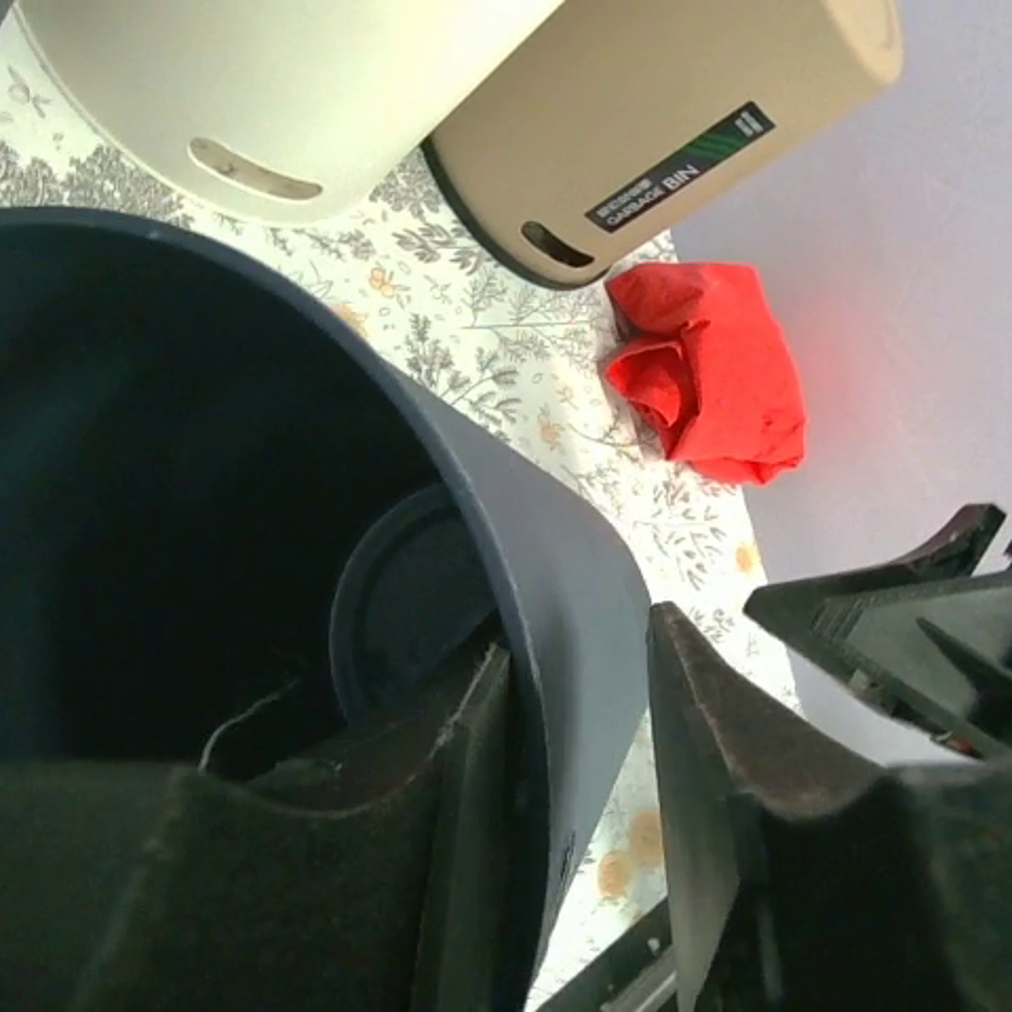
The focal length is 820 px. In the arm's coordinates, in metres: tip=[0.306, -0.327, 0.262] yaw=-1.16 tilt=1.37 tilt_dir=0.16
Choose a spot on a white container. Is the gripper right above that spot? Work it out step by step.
White container: at (275, 110)
Where the gripper would land: (582, 620)
Gap right in the image: about 0.001 m
Gap up in the image: about 0.253 m
Image right, in the arm's axes = (cos(yaw), sin(yaw)) = (cos(-1.16), sin(-1.16)) = (0.399, -0.917)
Image up, in the arm's axes = (-sin(yaw), cos(yaw)) = (0.917, 0.399)
Move = gap right * image right + gap up * image up = 0.001 * (0.399, -0.917) + 0.253 * (0.917, 0.399) = (0.232, 0.100) m
New position = tip + move = (0.306, -0.327) + (0.232, 0.100) = (0.538, -0.227) m
Distance to move = sqrt(0.232^2 + 0.100^2) = 0.253 m
Lined up (within 0.02 m)? 0.253 >= 0.02, so no
